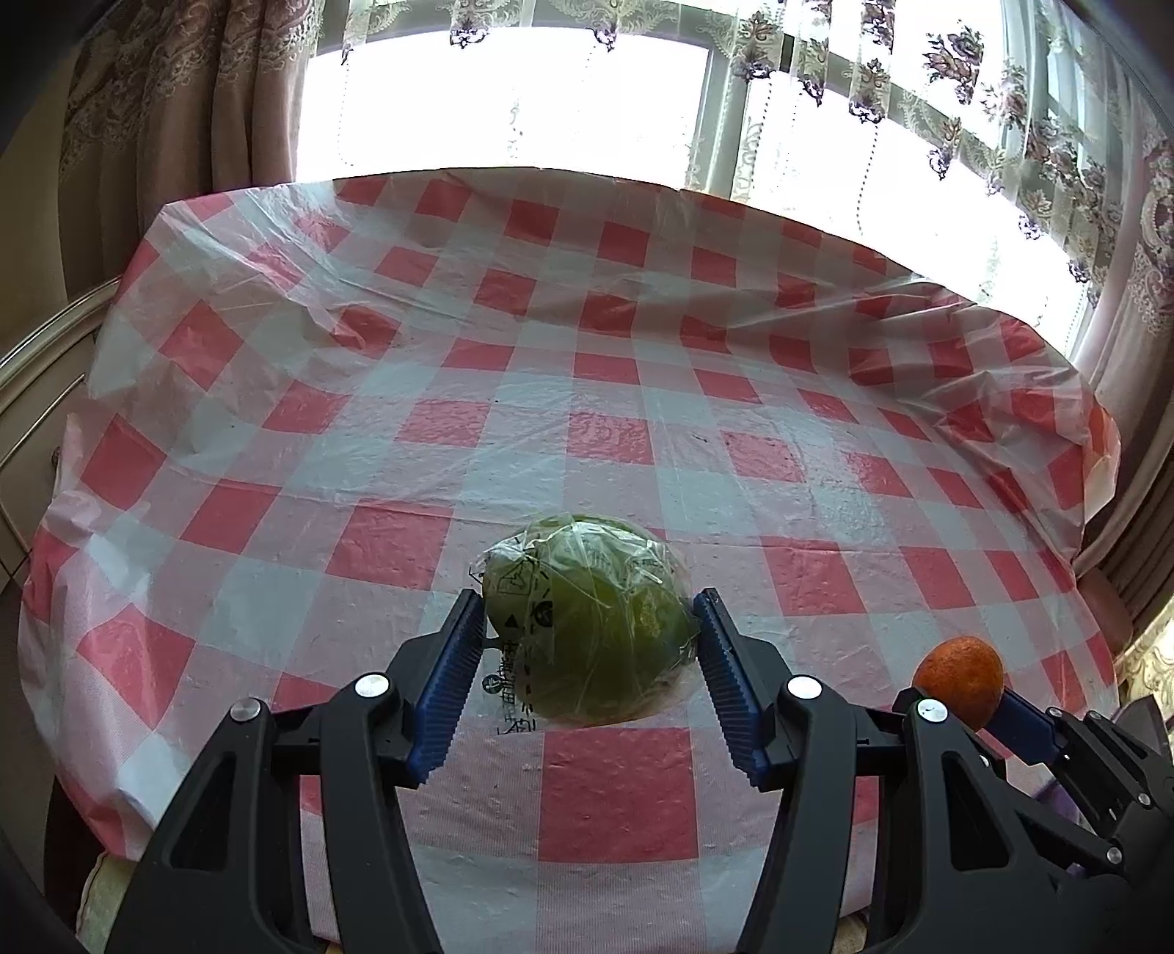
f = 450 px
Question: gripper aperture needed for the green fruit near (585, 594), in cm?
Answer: The green fruit near (585, 594): about 4.3 centimetres.

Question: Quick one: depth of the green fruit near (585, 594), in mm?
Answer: Somewhere near 97 millimetres.

